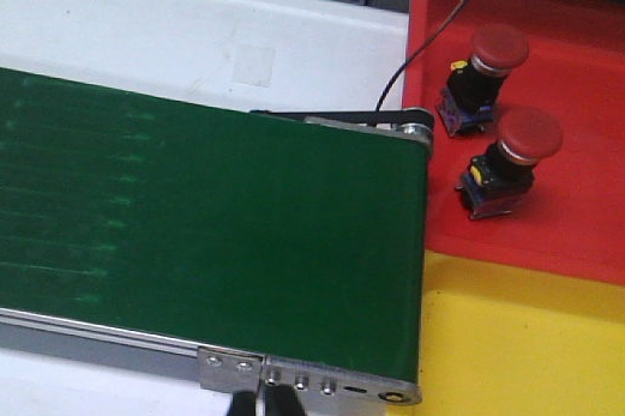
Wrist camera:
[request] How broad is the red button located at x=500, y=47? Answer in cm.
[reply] 3.6 centimeters
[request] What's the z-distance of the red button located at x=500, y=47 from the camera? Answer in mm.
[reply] 387 millimeters
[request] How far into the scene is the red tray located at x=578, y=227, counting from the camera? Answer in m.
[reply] 0.418 meters
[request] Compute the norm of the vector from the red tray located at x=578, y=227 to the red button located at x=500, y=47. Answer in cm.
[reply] 13.6 centimeters
